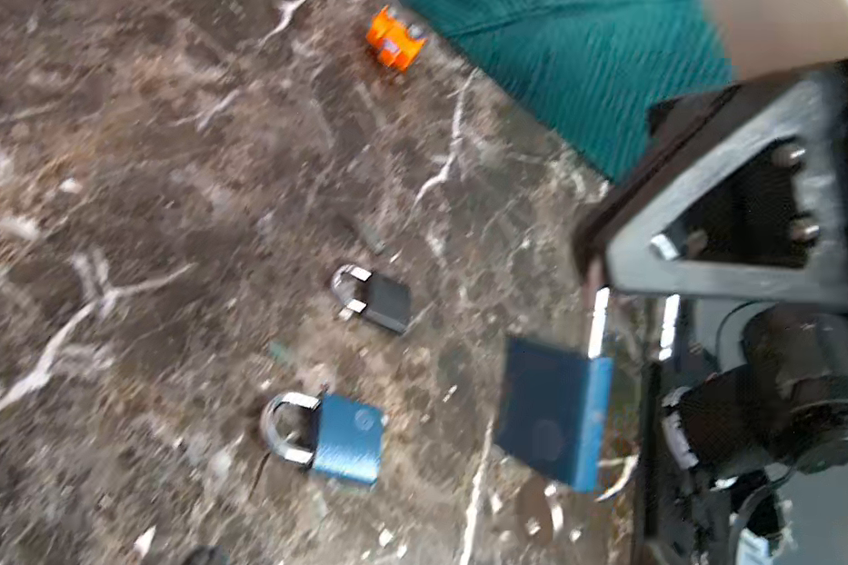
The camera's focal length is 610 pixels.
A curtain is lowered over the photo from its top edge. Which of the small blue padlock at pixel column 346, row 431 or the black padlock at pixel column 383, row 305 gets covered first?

The black padlock

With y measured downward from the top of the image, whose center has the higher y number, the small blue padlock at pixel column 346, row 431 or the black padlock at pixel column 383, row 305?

The small blue padlock

